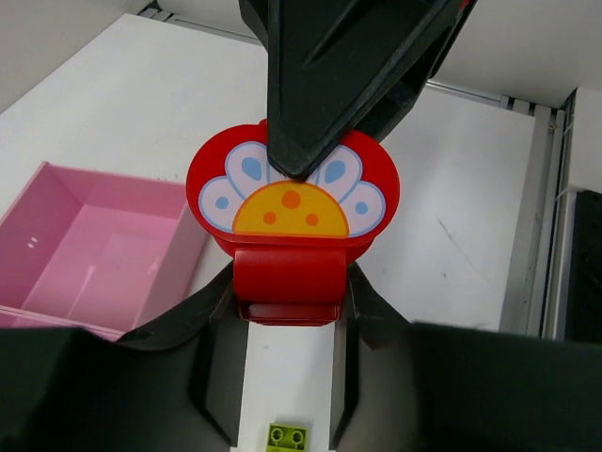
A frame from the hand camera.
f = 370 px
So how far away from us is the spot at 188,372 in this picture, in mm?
69 millimeters

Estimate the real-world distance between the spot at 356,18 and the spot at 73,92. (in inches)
22.7 inches

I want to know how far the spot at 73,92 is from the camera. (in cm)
54.4 centimeters

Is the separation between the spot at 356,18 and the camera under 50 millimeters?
no

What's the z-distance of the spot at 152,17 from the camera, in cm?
67.5 centimeters

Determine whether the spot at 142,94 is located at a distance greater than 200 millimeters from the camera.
yes

